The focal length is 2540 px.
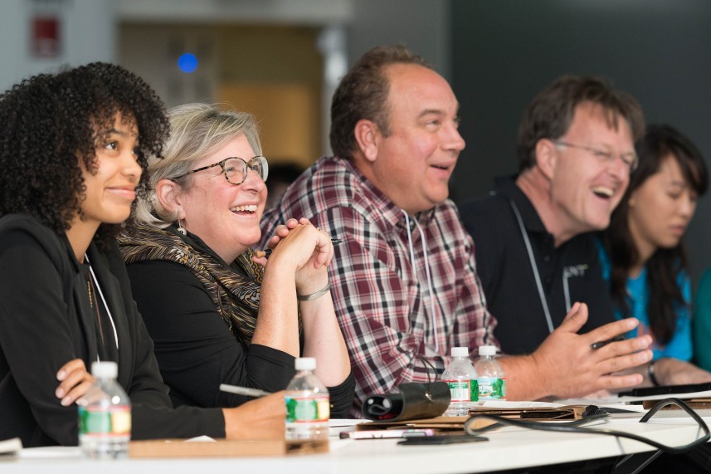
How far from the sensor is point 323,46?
63.1 feet

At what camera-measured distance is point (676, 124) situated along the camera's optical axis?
1182 cm

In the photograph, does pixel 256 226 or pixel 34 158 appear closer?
pixel 34 158

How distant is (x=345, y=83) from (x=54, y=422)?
2.80 metres

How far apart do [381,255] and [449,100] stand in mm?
623

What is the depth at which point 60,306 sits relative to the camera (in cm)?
374

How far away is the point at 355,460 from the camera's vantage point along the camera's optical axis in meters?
3.08

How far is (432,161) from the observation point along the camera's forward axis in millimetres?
5990

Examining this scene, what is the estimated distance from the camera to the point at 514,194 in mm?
6870

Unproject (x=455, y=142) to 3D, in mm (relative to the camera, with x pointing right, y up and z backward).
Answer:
(241, 227, -6079)

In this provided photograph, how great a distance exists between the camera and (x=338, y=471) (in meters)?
2.98

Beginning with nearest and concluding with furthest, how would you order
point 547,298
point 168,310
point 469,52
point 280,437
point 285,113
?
point 280,437
point 168,310
point 547,298
point 469,52
point 285,113

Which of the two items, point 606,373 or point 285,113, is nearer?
point 606,373

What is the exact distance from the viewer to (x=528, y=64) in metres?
14.4

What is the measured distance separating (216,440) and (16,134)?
75 centimetres

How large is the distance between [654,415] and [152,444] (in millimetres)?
1726

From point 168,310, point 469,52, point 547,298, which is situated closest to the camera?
point 168,310

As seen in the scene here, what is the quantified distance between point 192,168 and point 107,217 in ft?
3.44

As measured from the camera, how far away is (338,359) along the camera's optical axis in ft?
16.1

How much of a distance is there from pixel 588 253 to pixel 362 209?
1410 millimetres

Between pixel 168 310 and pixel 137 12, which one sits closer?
pixel 168 310

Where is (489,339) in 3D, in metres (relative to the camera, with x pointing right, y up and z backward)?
(0.33, -0.25, -6.16)

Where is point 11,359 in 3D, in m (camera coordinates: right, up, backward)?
(-0.49, -0.18, -3.64)
